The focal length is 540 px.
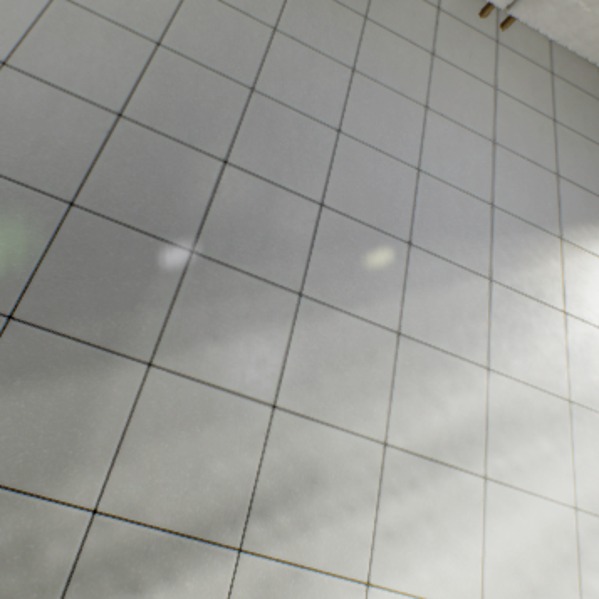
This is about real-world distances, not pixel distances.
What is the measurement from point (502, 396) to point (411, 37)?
2.29 metres

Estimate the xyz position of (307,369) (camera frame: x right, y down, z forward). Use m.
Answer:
(0.03, 0.28, 2.23)

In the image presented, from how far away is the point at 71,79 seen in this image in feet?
7.43

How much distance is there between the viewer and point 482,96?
3416 mm

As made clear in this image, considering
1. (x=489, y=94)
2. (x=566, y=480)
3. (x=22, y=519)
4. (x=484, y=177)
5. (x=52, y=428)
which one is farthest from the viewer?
(x=489, y=94)

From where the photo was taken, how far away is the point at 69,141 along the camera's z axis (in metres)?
2.16

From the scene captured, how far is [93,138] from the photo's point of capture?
2.21m

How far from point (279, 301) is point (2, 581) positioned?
131 centimetres

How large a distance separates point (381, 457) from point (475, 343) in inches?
31.1

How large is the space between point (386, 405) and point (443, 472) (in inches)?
14.2

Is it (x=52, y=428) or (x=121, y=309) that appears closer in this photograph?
(x=52, y=428)

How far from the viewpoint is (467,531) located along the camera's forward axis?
7.45 feet

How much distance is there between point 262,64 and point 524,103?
192 cm

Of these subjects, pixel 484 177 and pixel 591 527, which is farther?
pixel 484 177

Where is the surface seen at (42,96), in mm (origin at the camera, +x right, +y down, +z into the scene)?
(-1079, -859, 2182)

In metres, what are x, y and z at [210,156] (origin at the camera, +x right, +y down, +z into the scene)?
(-0.41, -0.66, 2.41)

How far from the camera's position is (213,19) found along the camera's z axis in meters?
2.72

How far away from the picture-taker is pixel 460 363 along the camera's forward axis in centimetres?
256

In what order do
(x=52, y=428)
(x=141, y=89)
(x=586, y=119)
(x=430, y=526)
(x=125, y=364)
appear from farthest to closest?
(x=586, y=119) → (x=141, y=89) → (x=430, y=526) → (x=125, y=364) → (x=52, y=428)

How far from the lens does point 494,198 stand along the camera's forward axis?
10.1 feet

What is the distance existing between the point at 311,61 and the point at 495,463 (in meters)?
2.25

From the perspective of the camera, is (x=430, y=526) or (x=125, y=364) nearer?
(x=125, y=364)

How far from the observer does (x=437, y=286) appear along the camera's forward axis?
2.68 meters
